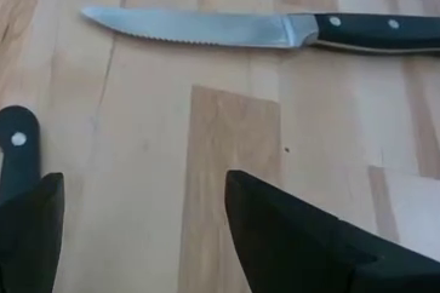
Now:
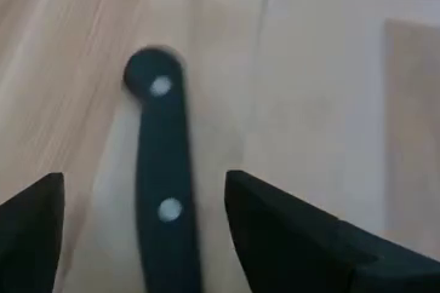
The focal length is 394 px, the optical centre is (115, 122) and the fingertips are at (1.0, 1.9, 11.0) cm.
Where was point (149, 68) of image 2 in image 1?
[11, 122]
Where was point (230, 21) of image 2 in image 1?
[82, 81]
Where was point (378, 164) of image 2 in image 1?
[178, 192]
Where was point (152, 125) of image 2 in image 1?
[10, 169]
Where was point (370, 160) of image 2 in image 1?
[173, 189]
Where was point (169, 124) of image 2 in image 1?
[24, 168]
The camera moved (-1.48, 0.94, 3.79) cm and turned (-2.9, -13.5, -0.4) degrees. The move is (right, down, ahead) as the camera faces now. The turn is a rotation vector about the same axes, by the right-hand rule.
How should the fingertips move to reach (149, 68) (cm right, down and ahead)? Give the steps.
In image 1: (11, 122)
Lens distortion: small
Corrected for the turn = (11, 122) rotated by (2.9, 13.5, 0.4) degrees = (106, 102)
Shift in x = 106 - 149 = -43 px
Pixels from centre = 106 - 115 = -9 px
Depth = (focal length · move right - pixels from centre · move ahead) / shift = (394 · (-1.48) - (-9) · 3.79) / (-43) = (-583.12 - (-34.11)) / (-43) = -549.01 / (-43) = 12.8 cm
Right of the camera = (x - centre x) · depth / focal length = (149 - 115) · 12.8 / 394 = 1.1 cm
Down from the camera = (y - centre y) · depth / focal length = (68 - 122) · 12.8 / 394 = -1.8 cm
Offset = (right, down, depth) - fingertips = (1.1, -1.8, 12.8) - (1.0, 1.9, 11.0) = (0.1, -3.7, 1.8) cm
Would closing now pinch that exact spot? no
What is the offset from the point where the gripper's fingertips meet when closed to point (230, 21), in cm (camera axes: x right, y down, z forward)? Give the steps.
In image 1: (82, 81)
Lens distortion: small
Corrected for the turn = (82, 81) rotated by (2.9, 13.5, 0.4) degrees = (176, 60)
Shift in x = 176 - 230 = -54 px
Pixels from centre = 176 - 115 = 61 px
Depth = (focal length · move right - pixels from centre · move ahead) / shift = (394 · (-1.48) - 61 · 3.79) / (-54) = (-583.12 - 231.19) / (-54) = -814.31 / (-54) = 15.1 cm
Right of the camera = (x - centre x) · depth / focal length = (230 - 115) · 15.1 / 394 = 4.4 cm
Down from the camera = (y - centre y) · depth / focal length = (21 - 122) · 15.1 / 394 = -3.9 cm
Offset = (right, down, depth) - fingertips = (4.4, -3.9, 15.1) - (1.0, 1.9, 11.0) = (3.4, -5.8, 4.1) cm
Would closing now pinch that exact spot? no
